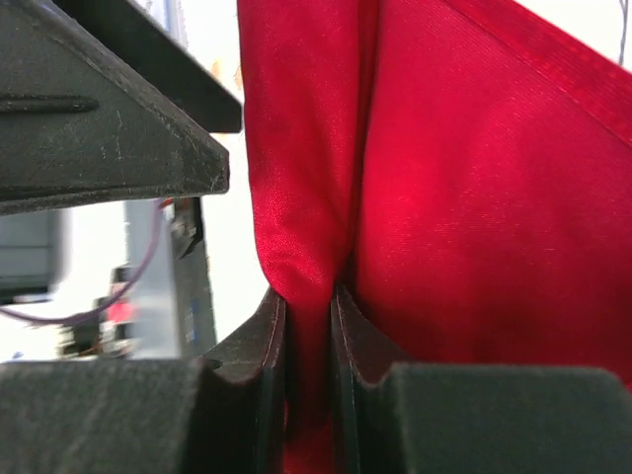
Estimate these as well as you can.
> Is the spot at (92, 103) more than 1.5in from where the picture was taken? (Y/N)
Y
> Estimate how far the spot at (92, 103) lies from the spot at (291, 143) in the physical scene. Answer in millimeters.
about 58mm
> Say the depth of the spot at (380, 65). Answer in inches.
about 5.4in
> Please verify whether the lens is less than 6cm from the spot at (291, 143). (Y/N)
N
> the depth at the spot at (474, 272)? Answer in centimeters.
about 11.2cm
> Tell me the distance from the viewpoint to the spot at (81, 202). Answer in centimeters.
about 9.6cm
